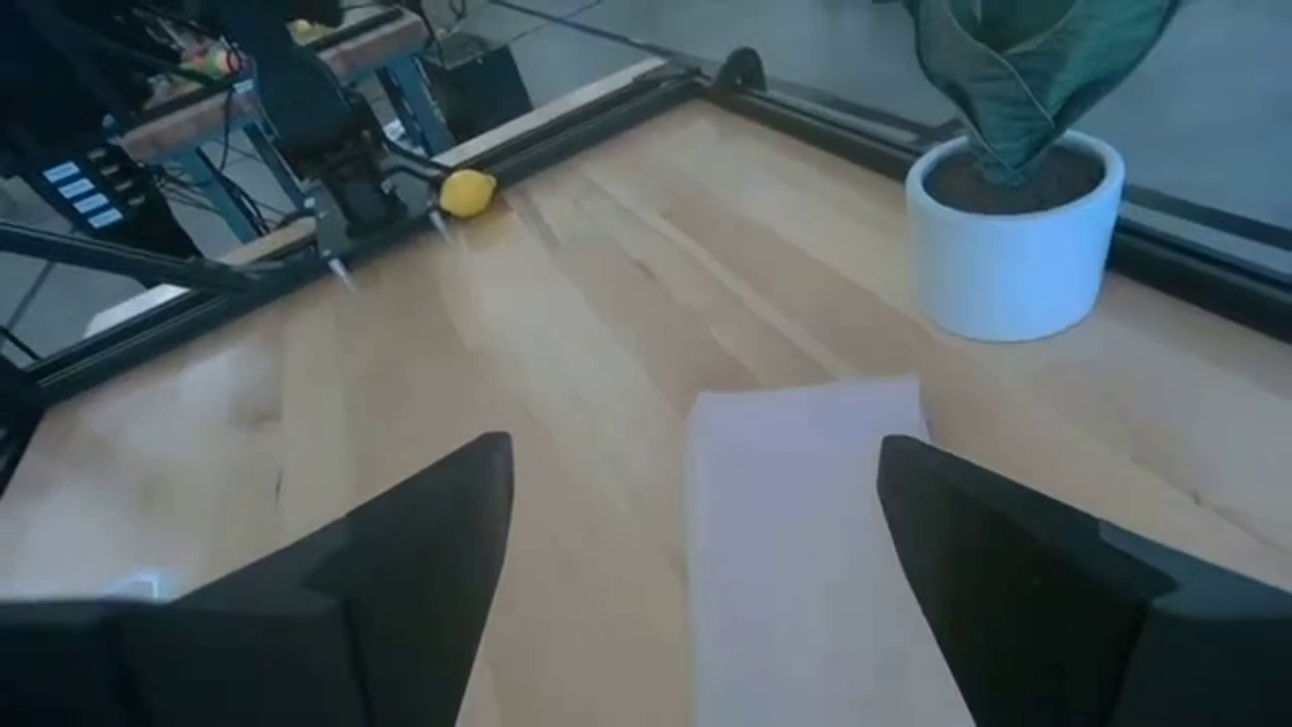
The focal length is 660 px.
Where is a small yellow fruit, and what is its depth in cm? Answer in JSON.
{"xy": [469, 188], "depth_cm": 64.0}
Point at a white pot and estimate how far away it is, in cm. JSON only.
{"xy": [1006, 265], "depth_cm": 30.9}
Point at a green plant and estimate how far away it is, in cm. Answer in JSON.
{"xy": [1024, 59], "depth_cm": 25.0}
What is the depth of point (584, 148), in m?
0.694
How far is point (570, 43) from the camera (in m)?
3.604
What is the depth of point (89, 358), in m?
0.619
